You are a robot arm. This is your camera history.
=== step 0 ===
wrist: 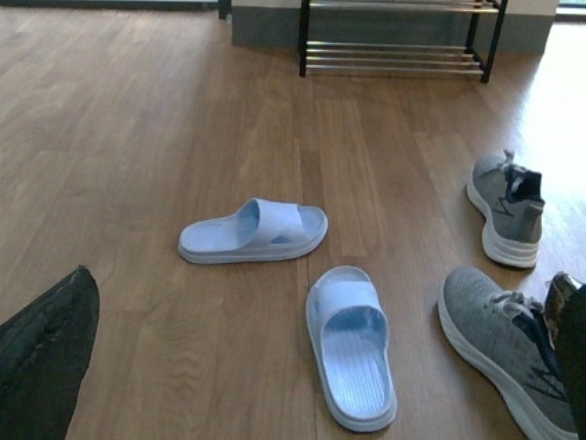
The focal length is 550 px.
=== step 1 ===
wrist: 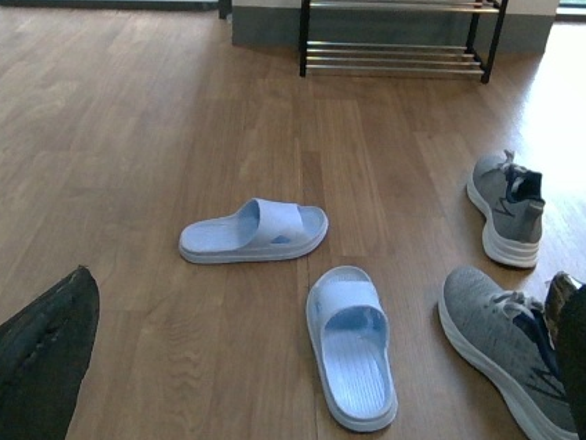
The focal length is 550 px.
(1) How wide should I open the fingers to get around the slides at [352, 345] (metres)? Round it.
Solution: Roughly 0.09 m.
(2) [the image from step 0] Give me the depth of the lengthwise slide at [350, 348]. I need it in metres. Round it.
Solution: Roughly 0.67 m.
